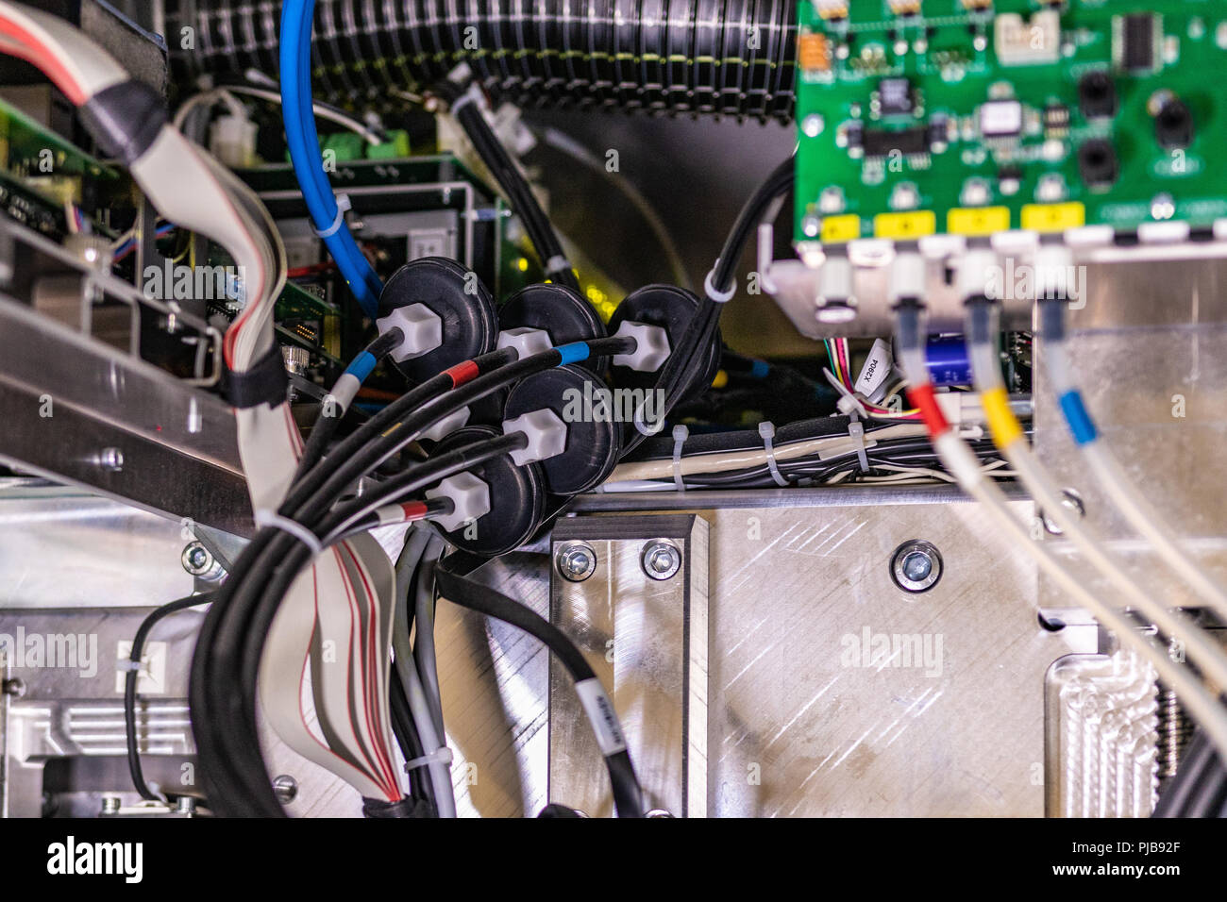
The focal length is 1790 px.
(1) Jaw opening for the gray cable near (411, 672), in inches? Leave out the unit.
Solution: 0.2
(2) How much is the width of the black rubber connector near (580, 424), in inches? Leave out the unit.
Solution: 1.5
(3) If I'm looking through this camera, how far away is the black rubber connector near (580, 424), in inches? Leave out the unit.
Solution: 21.2
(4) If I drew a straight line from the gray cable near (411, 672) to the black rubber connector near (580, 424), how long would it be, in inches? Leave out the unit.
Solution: 3.5
